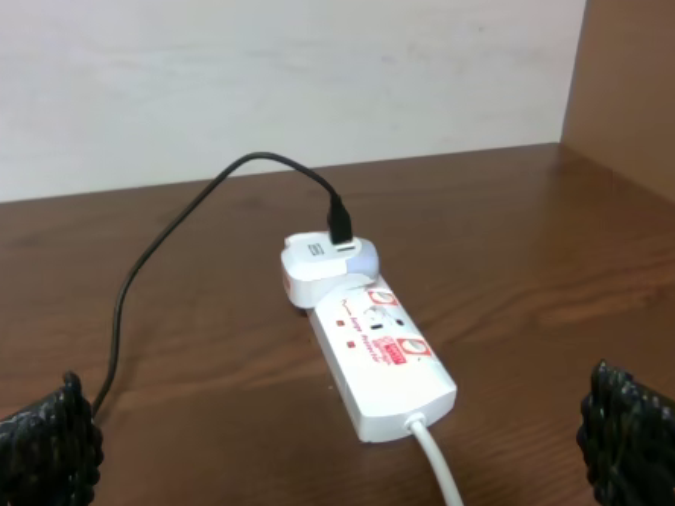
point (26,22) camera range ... 46.8 cm
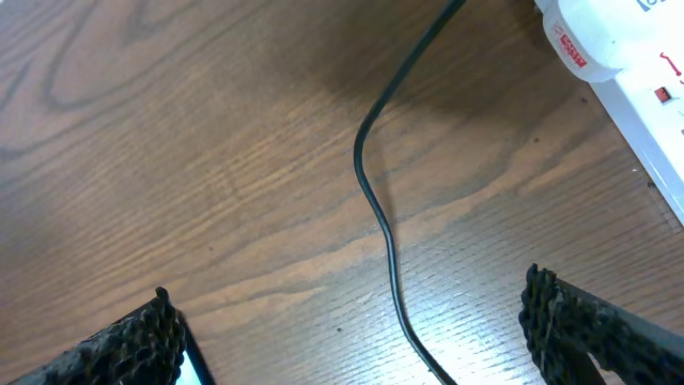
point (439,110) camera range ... 21.5 cm
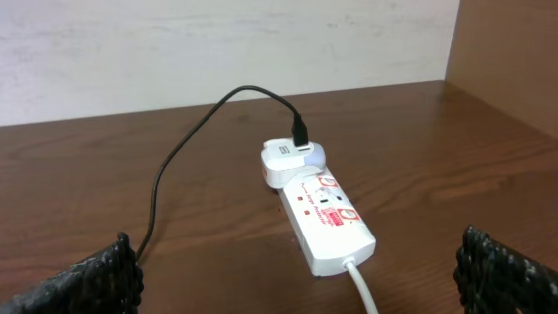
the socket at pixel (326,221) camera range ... 30.4 cm
